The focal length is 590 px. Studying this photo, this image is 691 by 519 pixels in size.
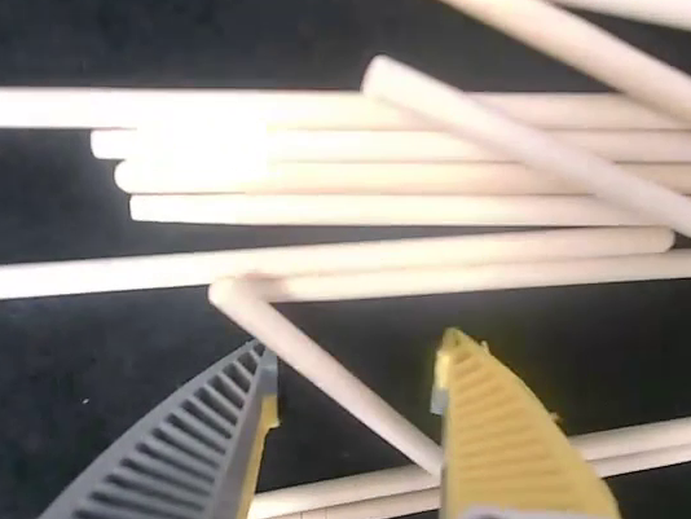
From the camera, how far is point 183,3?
10.0 centimetres

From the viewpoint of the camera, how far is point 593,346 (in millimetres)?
129

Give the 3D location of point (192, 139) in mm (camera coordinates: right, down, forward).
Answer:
(-28, -22, 107)

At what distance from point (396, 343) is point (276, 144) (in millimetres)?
50

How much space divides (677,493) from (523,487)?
9.0 cm

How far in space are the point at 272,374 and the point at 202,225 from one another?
0.033m

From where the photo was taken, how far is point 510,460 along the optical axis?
3.58 inches

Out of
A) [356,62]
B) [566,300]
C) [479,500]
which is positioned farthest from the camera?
[566,300]

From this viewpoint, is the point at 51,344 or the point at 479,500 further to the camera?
the point at 51,344

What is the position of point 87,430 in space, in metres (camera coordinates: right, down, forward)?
(-0.059, 0.039, 0.135)

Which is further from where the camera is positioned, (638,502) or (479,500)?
(638,502)

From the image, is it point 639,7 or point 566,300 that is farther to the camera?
point 566,300

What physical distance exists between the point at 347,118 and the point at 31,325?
0.257ft

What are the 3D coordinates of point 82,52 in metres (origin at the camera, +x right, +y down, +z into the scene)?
(-0.045, -0.036, 0.102)

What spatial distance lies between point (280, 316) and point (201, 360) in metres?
0.022

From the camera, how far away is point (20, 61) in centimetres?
10.3

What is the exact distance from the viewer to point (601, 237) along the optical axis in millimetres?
118

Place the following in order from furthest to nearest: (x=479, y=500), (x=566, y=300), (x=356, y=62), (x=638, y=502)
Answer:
(x=638, y=502), (x=566, y=300), (x=356, y=62), (x=479, y=500)

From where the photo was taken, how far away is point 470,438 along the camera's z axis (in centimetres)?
9.6

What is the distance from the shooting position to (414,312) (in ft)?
0.411

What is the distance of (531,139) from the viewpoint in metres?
0.103

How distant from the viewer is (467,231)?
0.388 feet
